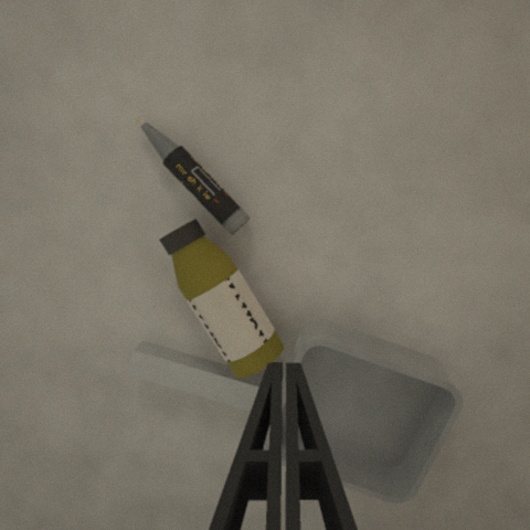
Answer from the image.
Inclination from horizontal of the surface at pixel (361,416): 0°
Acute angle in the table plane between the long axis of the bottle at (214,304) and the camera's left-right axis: 59°
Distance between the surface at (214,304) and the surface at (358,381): 13.4 cm
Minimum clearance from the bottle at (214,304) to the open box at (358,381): 0.9 cm
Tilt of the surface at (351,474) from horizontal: 90°
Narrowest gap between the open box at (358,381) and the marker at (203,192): 9.0 cm
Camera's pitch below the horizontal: 73°
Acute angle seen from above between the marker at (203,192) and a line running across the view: 46°
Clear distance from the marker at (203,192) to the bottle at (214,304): 1.0 cm
